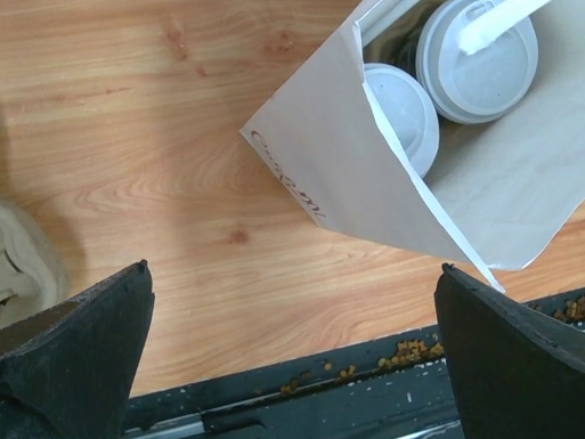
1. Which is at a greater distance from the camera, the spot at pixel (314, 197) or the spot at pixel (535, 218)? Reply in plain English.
The spot at pixel (314, 197) is further.
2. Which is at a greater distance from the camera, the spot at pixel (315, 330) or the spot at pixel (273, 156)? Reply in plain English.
The spot at pixel (315, 330) is further.
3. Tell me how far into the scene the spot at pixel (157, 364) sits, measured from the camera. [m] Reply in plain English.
Close to 0.414 metres.
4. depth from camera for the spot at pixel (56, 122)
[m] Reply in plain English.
About 0.391 metres.
